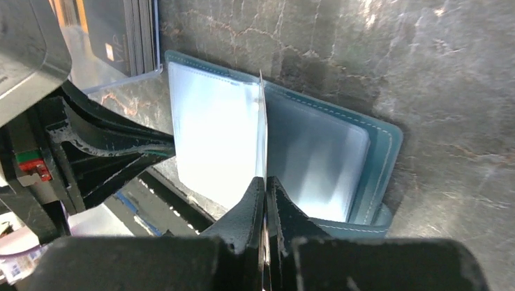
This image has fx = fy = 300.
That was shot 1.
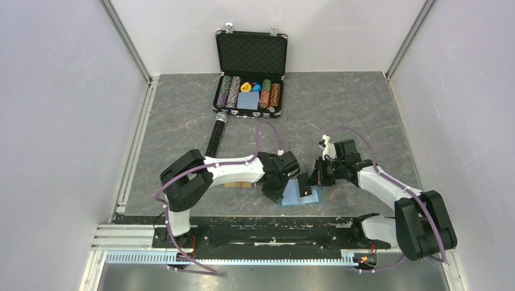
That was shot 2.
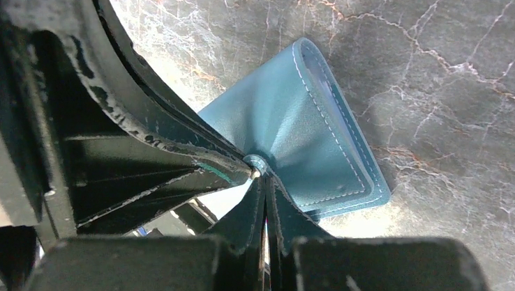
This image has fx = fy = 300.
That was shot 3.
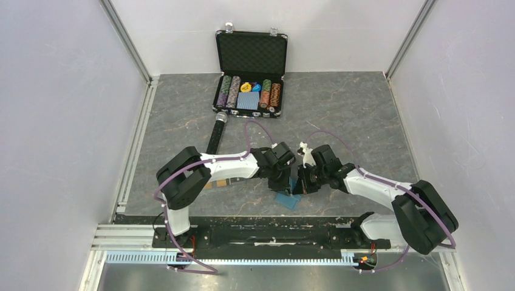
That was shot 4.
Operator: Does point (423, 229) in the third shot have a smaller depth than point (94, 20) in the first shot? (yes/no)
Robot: Yes.
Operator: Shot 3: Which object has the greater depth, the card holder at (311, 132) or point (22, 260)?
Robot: card holder at (311, 132)
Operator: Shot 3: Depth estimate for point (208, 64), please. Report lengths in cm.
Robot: 17.1
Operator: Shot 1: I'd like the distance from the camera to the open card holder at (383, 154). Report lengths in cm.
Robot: 13.4
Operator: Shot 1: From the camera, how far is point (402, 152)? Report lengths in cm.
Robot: 12.9
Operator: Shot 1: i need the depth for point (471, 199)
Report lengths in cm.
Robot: 11.7
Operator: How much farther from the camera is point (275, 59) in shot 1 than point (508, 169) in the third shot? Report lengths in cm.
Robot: 5.3
